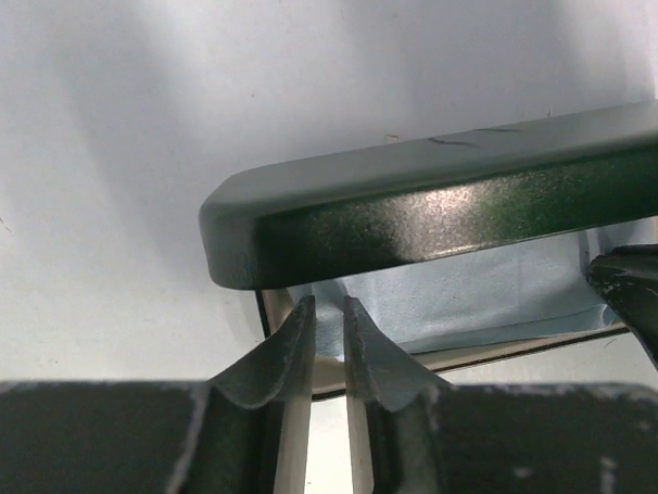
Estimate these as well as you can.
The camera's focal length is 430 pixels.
Query: i need the depth for pixel 318,279
Answer in inches.
Result: 2.8
Query: Is pixel 92,40 less than 2.5 inches from the camera? (yes/no)
Result: no
Query: What's the range from the camera to pixel 195,128? Answer in inches.
Result: 5.5
Query: Which has the lower depth value, pixel 271,358 or pixel 232,24?
Result: pixel 271,358
Query: how far away is pixel 308,53 from the camera in this shot
Answer in inches.
Result: 5.5
Query: How far off is pixel 334,324 from whoever took this picture? Answer in inches.
Result: 6.2
